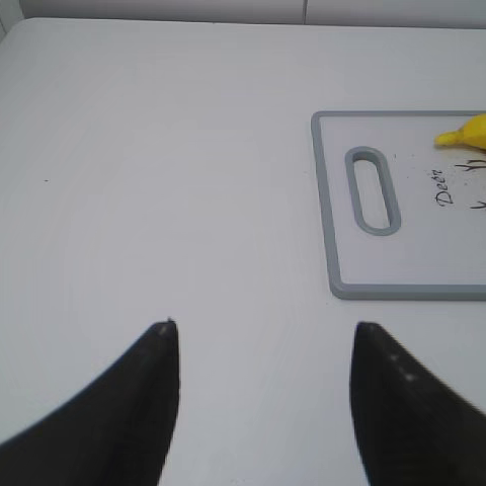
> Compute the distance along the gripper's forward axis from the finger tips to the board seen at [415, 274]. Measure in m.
Approx. 0.263 m.
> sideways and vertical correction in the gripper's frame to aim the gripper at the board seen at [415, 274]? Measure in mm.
It's 125 mm to the right and 103 mm down in the gripper's frame.
